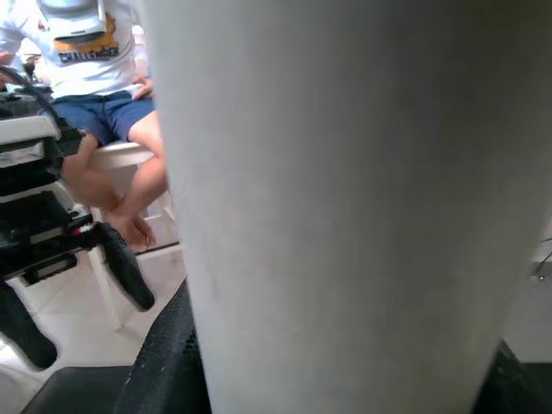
Looking at this photo, is point (266, 363) or point (93, 165) farther from where the picture was taken? Tell me briefly.
Between point (266, 363) and point (93, 165), the greater distance from the camera belongs to point (93, 165).

What's the camera's distance to point (534, 235) in inches? Tell me briefly.
From where the picture was taken, point (534, 235) is about 2.1 inches away.

Point (277, 237) is how far from the camera in inches? Tell me briefly.
The camera is separated from point (277, 237) by 1.9 inches.

Camera distance of point (89, 57) in inches? Tell me briefly.
Point (89, 57) lies at roughly 37.5 inches from the camera.

Give the depth of point (90, 21) relative to the camera. (in inches) Tell me briefly.
The estimated depth of point (90, 21) from the camera is 36.7 inches.

What's the z-distance of point (43, 212) from the camera in inches? Tell me briefly.
The distance between the lens and point (43, 212) is 9.6 inches.

